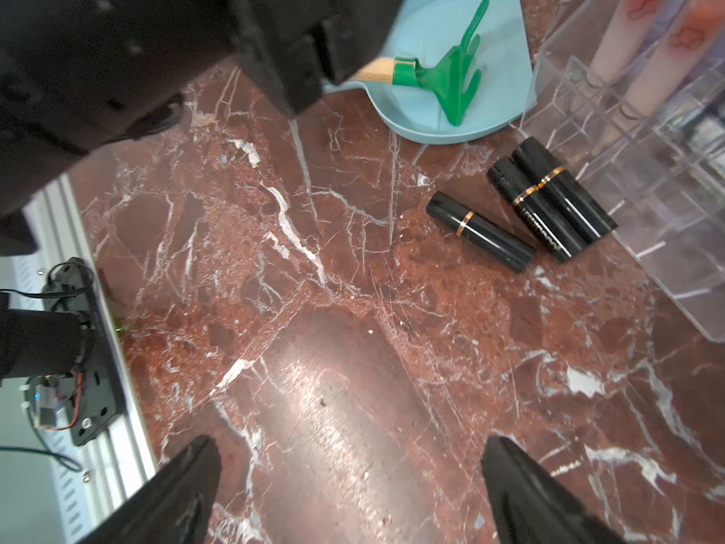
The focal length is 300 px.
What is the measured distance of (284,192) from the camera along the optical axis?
0.298 metres

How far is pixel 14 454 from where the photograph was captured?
1.117ft

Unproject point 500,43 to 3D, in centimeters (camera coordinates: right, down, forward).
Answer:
(11.3, -17.5, 25.8)

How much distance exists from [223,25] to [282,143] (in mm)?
236

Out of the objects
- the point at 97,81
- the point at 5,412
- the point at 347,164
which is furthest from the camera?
the point at 5,412

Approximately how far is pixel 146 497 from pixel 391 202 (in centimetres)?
23.3

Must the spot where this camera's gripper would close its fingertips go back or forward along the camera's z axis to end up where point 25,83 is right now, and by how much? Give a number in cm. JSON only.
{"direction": "back", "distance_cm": 2.6}

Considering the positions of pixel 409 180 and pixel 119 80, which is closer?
pixel 119 80

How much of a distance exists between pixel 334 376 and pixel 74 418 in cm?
29.4

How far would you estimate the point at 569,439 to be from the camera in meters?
0.196

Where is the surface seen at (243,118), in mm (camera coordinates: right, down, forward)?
(-132, -158, 334)

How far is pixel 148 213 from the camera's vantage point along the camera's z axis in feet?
1.155

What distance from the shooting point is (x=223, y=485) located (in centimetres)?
25.9

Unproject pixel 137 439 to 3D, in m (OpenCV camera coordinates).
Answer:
(-0.225, 0.157, 0.294)

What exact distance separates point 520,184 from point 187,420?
339 mm

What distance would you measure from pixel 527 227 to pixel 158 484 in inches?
9.51

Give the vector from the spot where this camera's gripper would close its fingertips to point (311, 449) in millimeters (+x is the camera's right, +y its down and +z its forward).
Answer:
(-37, 81, 147)

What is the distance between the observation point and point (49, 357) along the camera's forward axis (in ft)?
0.961

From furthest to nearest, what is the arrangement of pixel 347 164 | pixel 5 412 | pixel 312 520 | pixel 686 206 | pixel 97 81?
pixel 5 412 → pixel 347 164 → pixel 312 520 → pixel 686 206 → pixel 97 81

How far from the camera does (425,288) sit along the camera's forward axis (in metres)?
0.240

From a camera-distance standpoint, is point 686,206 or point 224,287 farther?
point 224,287

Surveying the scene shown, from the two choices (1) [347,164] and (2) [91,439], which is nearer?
(1) [347,164]

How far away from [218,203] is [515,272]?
289mm

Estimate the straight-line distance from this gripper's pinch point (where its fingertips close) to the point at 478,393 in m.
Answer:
0.150

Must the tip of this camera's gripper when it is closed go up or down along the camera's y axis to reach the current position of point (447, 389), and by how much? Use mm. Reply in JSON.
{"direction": "down", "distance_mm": 27}

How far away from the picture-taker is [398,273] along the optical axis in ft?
0.816

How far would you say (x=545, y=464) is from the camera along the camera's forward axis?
19.8 centimetres
